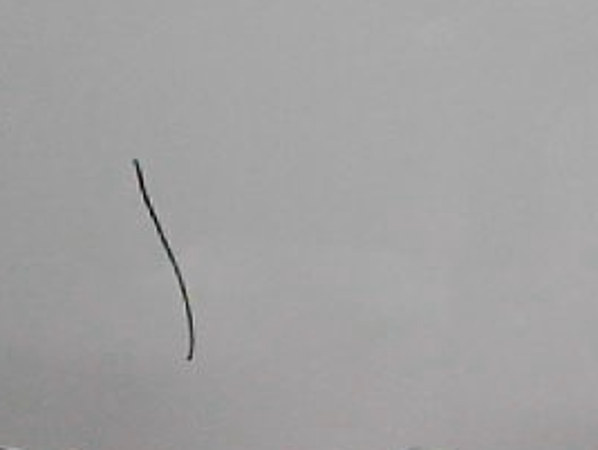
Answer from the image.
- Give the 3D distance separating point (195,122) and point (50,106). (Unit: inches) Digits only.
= 2
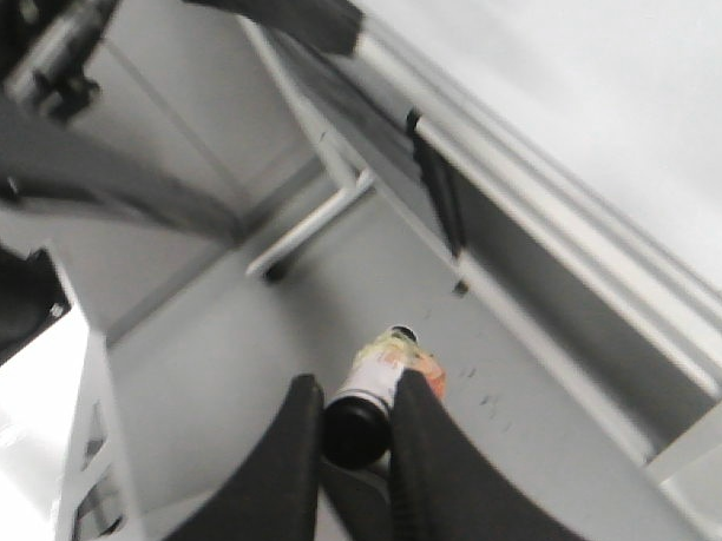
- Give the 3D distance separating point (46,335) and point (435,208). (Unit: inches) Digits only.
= 15
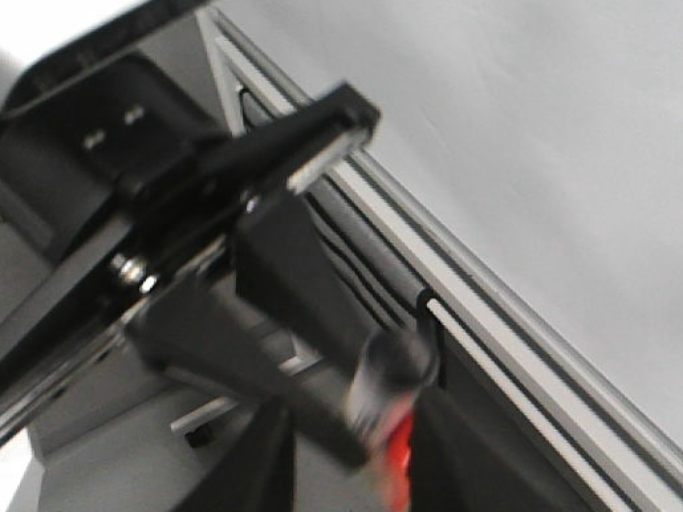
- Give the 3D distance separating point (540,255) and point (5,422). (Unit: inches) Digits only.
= 11
